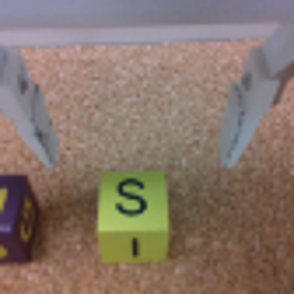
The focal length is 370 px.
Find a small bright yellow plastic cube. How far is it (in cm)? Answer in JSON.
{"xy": [134, 222], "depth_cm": 17.4}
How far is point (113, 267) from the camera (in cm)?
19.5
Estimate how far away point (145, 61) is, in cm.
31.0
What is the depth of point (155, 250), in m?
0.187
